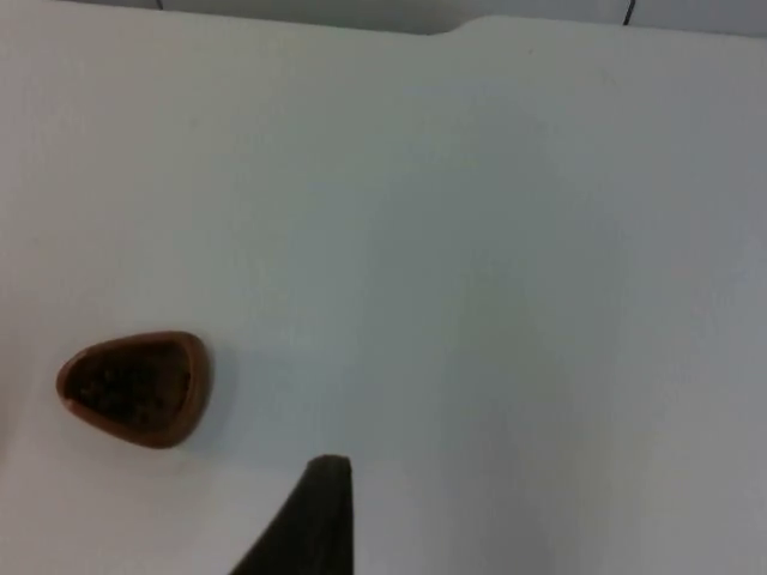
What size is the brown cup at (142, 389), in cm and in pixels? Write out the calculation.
Physical size ≈ 9.4 cm
Edge pixels: (56, 389), (209, 389)
Apparent size = 209 - 56 = 153 px
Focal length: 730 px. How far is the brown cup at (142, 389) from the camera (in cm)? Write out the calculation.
Distance = focal length · physical size / apparent size = 730 · 9.4 / 153 = 44.8 cm
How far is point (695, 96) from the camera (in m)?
0.560
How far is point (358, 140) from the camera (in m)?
0.554
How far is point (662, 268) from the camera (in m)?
0.500
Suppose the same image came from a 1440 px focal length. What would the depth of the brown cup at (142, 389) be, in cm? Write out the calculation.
Distance = focal length · physical size / apparent size = 1440 · 9.4 / 153 = 88.5 cm
